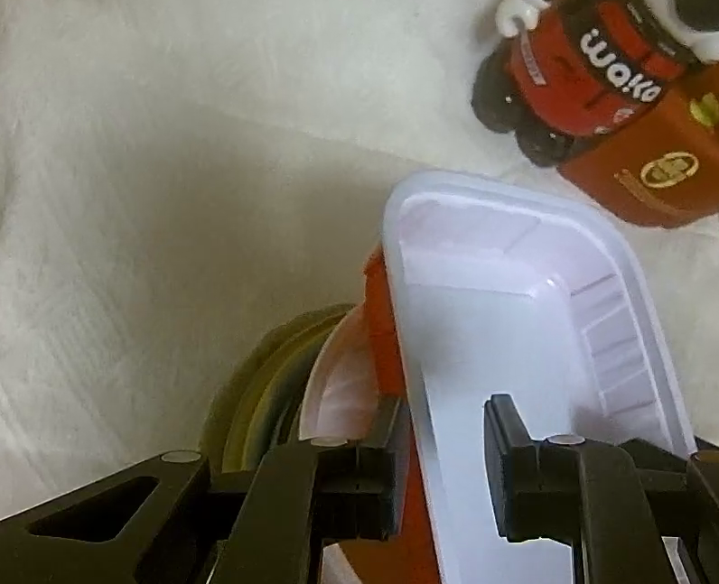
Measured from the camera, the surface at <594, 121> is 41.8 cm away.
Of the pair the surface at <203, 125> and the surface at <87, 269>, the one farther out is the surface at <203, 125>.
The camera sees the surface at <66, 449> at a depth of 27.6 cm.
